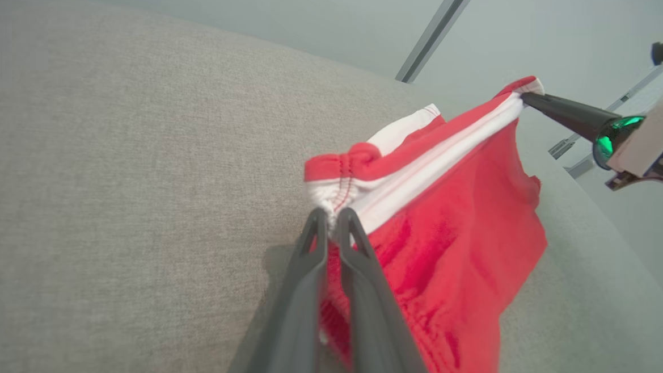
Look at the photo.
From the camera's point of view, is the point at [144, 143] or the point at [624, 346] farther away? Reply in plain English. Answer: My answer is the point at [624, 346].
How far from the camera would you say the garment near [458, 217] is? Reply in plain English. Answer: Estimated at 204 millimeters.
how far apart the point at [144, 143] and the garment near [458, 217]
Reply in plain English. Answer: approx 209 millimeters
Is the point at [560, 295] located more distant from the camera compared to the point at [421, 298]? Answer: yes
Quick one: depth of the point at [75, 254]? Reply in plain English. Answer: 112 millimeters, roughly.
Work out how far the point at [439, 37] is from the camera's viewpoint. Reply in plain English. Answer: The depth is 684 millimeters.
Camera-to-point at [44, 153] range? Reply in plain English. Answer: Its depth is about 131 millimeters.
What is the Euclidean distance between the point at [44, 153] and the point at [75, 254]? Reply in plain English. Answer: Around 58 millimeters.
